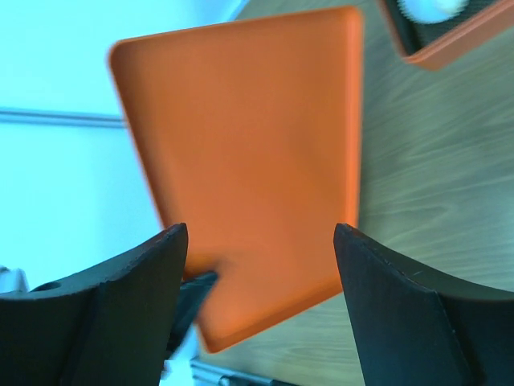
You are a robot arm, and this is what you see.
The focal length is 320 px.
Would the fingertips end up beyond the lid if the gripper moved forward exactly 2 inches?
Answer: No
what move in the camera's directions, left/right, up/down and forward/back, gets the lid at pixel (248,137) to where the orange box at pixel (450,40) is?
Answer: Right 7.8 inches, then up 4.0 inches, then forward 1.2 inches
